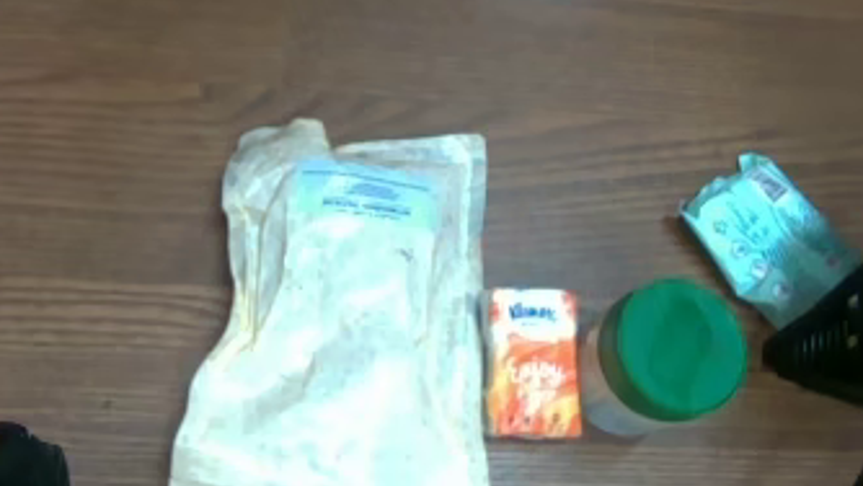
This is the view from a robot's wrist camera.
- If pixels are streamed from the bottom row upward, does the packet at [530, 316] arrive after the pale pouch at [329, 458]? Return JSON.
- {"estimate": "yes"}
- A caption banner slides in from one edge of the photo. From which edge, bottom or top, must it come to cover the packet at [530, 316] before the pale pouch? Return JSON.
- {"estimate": "top"}
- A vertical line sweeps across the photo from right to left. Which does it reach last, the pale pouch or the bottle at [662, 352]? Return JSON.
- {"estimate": "the pale pouch"}
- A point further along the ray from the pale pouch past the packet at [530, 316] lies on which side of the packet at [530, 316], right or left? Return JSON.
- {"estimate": "right"}
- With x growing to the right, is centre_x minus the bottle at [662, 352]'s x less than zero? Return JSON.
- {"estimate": "yes"}
